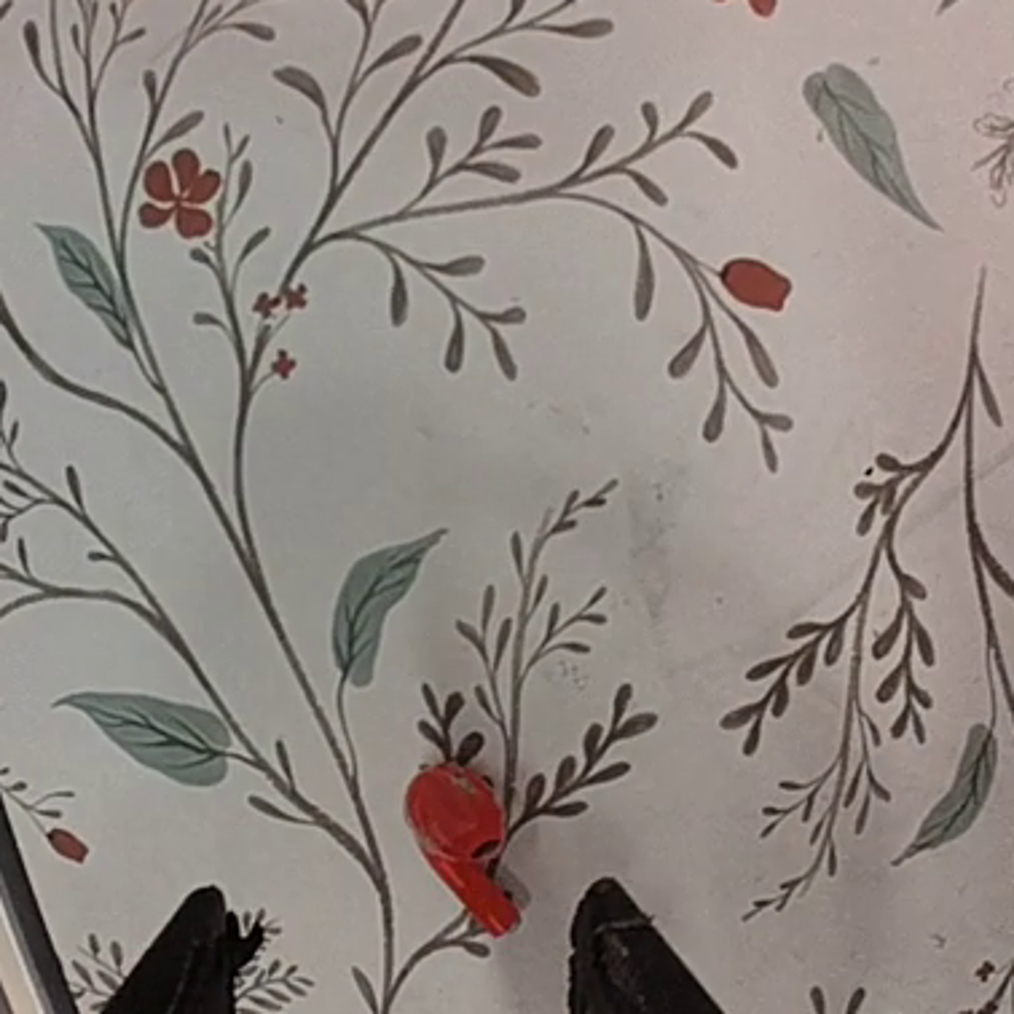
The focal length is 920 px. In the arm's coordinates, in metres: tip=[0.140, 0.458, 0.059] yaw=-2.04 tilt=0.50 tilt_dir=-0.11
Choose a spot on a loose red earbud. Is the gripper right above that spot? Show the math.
Loose red earbud: at (462, 846)
Spot straight below the gripper: (454, 794)
Offset right in the picture ≈ 0.001 m
Offset up in the picture ≈ -0.009 m
Picture right, in the arm's axes = (cos(yaw), sin(yaw)) = (cos(-2.04), sin(-2.04)) = (-0.452, -0.892)
Picture up, in the arm's axes = (-sin(yaw), cos(yaw)) = (0.892, -0.452)
Move = offset right × picture right + offset up × picture up = 0.001 × (-0.452, -0.892) + (-0.009) × (0.892, -0.452) = (-0.008, 0.003) m
New position = tip + move = (0.140, 0.458) + (-0.008, 0.003) = (0.132, 0.461) m
Distance to move = √((-0.008)² + 0.003²) = 0.009 m
Lined up (within 0.02 m)? 0.009 < 0.02, so yes
